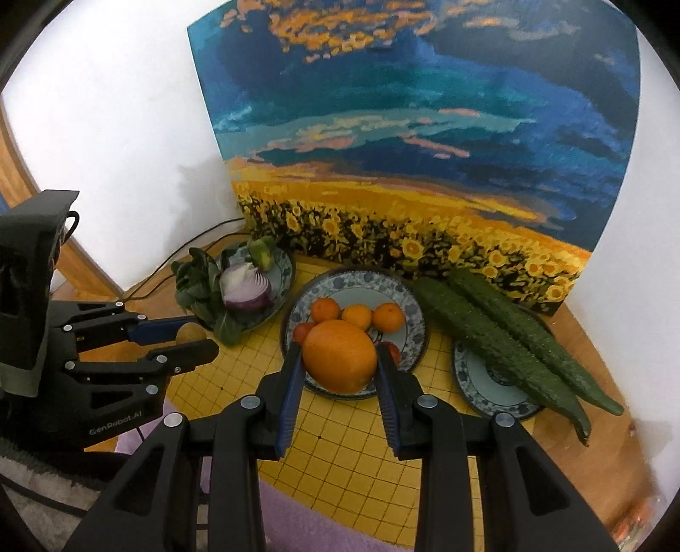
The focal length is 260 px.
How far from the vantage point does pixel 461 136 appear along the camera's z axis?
0.19 meters

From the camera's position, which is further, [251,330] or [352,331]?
[251,330]

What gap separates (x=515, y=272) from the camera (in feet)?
0.84

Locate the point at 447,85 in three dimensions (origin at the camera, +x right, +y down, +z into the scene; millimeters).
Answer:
(88, -165, 156)

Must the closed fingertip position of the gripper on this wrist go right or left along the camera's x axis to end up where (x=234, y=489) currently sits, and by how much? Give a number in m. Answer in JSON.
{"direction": "left", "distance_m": 0.026}

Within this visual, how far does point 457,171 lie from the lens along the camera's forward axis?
0.21m

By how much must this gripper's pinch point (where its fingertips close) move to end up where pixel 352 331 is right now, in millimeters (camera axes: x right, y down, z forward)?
(4, -17, -22)

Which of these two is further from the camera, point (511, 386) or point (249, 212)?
point (249, 212)

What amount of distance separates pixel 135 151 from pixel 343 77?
35.7 cm

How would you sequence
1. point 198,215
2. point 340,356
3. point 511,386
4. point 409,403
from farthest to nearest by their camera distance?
point 198,215 > point 511,386 > point 340,356 > point 409,403

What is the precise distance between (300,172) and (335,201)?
56mm

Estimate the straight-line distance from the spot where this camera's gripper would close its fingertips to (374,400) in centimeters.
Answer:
15.9

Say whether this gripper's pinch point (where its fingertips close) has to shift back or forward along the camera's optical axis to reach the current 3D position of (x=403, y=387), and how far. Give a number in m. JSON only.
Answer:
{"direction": "back", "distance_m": 0.043}

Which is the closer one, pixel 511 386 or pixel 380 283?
pixel 511 386

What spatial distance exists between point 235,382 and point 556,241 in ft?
1.34

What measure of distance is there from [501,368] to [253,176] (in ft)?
1.26

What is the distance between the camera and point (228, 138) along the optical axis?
29.0 centimetres

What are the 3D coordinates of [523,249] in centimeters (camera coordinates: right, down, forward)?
(19.9, -3.7, 23.2)

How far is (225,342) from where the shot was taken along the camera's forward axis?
31.3 cm

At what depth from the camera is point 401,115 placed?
196 millimetres

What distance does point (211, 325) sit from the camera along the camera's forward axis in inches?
12.91

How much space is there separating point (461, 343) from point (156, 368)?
11.25 inches

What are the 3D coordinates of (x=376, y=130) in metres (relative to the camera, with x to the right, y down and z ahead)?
(0.034, -0.147, 0.218)

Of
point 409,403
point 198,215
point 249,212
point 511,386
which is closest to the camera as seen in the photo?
point 409,403

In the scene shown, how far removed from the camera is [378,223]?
301 mm

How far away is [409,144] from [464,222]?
0.325 ft

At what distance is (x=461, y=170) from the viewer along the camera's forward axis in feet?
0.69
